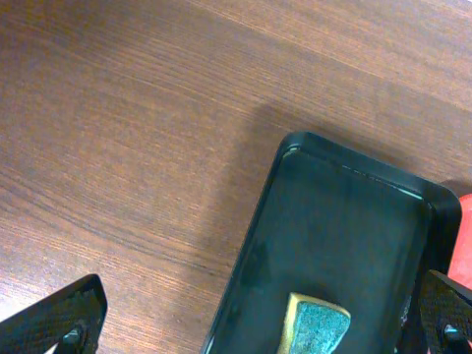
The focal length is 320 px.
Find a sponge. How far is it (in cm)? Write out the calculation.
Pixel: (318, 329)
Edges: (284, 322), (343, 335)
Size in the image = √((343 − 284)² + (335 − 322)²) = 60 px
Physical size ≈ 5.3 cm
Distance from the camera = focal length × physical size / size in the image = 320 × 5.3 / 60 = 28.3 cm
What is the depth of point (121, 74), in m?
0.339
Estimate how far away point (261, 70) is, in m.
0.356
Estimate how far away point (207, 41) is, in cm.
35.6
